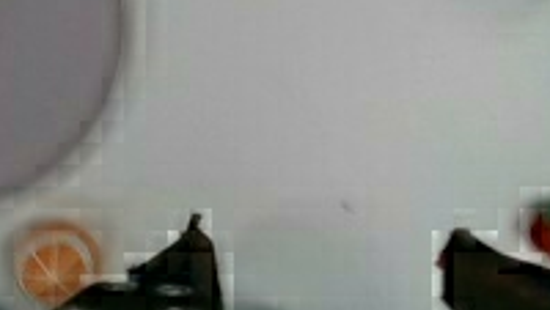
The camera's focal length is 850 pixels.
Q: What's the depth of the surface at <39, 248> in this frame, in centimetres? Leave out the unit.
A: 52.8
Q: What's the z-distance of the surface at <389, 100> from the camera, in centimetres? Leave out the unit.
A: 55.1
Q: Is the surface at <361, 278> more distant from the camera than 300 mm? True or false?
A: True.
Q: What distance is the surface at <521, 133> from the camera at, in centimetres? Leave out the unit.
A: 56.0
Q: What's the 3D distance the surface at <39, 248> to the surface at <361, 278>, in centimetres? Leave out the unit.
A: 20.4
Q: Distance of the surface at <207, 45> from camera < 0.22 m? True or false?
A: False.
